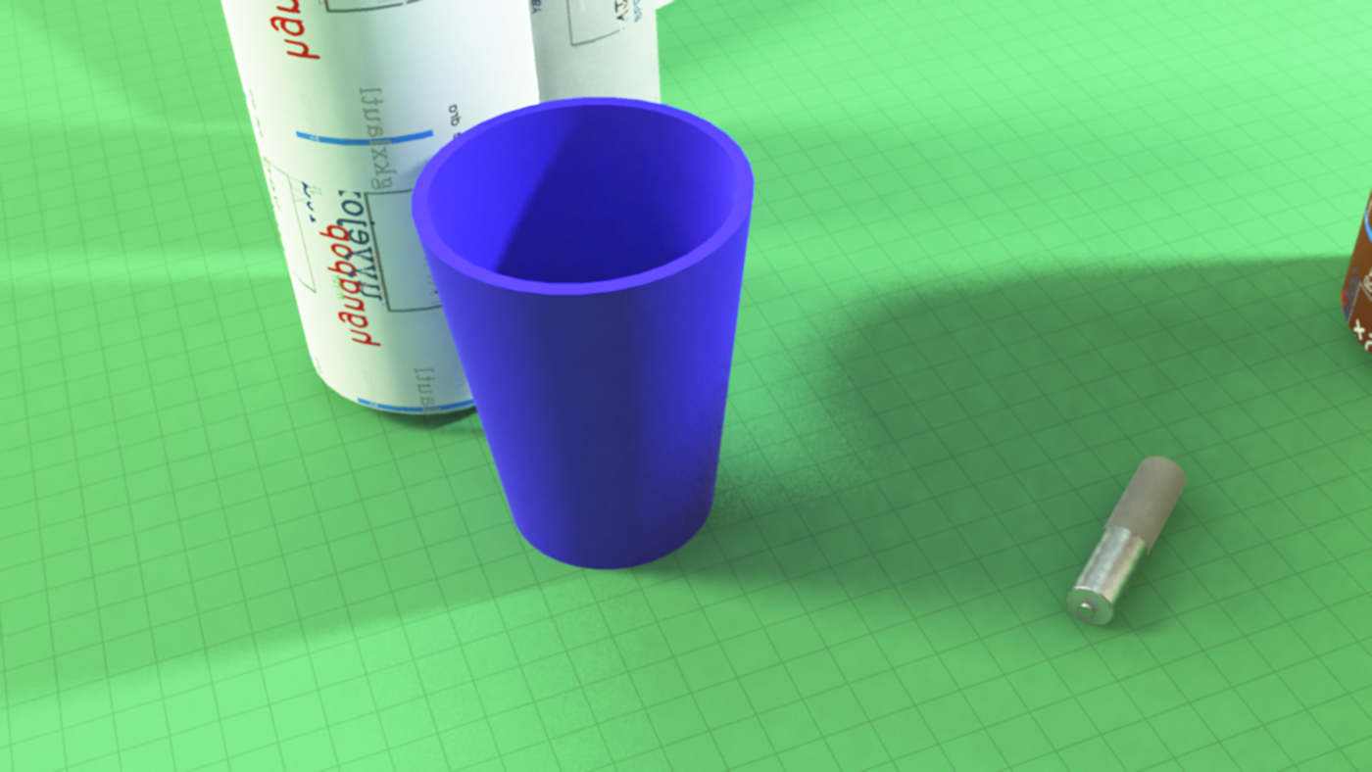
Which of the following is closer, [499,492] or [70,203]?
[499,492]

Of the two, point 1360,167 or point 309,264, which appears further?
point 1360,167

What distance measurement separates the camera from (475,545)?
35.7 centimetres

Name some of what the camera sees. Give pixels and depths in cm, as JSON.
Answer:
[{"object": "cup", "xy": [595, 357], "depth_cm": 30.0}]

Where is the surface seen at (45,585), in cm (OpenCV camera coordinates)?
(-13.9, 4.3, 35.3)

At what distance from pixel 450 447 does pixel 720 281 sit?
0.340 feet

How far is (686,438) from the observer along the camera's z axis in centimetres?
32.8

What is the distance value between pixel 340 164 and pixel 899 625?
0.149 metres

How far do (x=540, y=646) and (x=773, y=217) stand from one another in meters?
0.157

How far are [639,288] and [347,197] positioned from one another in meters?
0.084

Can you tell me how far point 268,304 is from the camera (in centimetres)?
42.4

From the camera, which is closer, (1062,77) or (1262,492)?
(1262,492)

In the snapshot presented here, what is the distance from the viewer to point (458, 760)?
31.5 cm

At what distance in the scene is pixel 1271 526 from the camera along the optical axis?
352 millimetres

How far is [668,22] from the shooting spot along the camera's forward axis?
1.725ft

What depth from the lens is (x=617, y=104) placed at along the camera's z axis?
1.096 feet

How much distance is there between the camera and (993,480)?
36.6cm

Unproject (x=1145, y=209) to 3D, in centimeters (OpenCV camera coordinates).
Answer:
(12.4, -4.8, 44.0)
